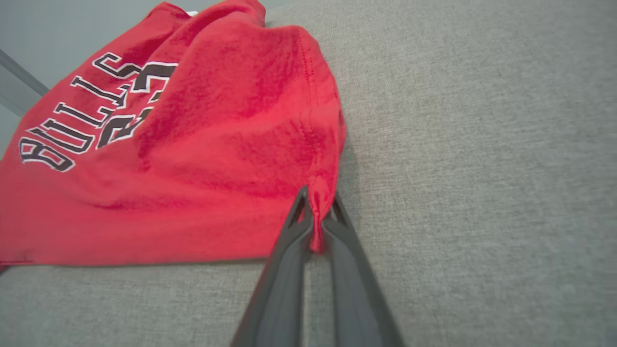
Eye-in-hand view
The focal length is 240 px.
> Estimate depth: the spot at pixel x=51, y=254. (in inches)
~5.9 inches
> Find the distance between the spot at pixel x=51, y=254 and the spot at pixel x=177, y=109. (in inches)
~5.1 inches
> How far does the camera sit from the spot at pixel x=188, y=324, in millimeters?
~111 millimeters
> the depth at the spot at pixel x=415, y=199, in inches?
~4.3 inches
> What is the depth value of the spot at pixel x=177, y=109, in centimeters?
~16.3 centimeters
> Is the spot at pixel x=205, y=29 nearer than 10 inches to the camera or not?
Yes
